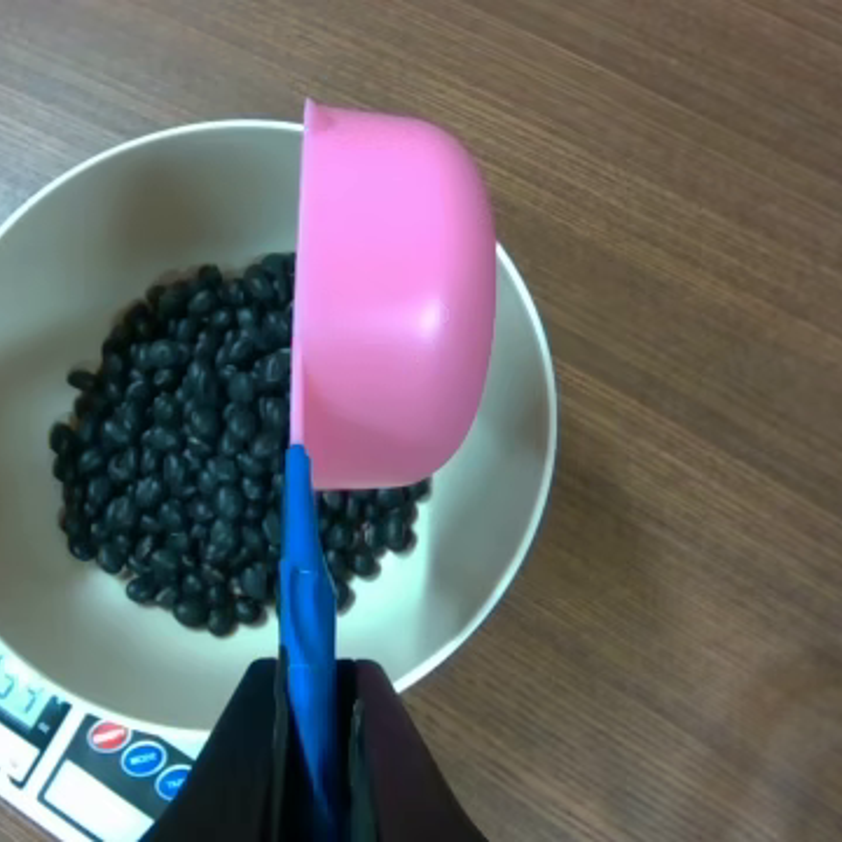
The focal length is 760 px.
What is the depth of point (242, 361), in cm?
24.3
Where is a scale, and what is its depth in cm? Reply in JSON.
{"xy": [80, 770], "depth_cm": 25.4}
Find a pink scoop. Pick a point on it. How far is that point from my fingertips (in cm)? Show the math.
Where the fingertips would meet: pixel (318, 698), depth ≈ 9.5 cm
Pink scoop: pixel (391, 323), depth ≈ 11.8 cm
Ahead = object depth − fingertip depth = 11.8 − 9.5 = 2.3 cm
Right of the fingertips ≈ 1.1 cm
Down from the fingertips ≈ -5.0 cm
Total distance = √(ahead² + right² + down²) = √(2.3² + 1.1² + (-5.0)²) = 5.6 cm
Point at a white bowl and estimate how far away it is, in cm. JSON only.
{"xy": [178, 202], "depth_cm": 23.6}
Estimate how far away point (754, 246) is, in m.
0.314
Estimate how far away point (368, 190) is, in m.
0.122
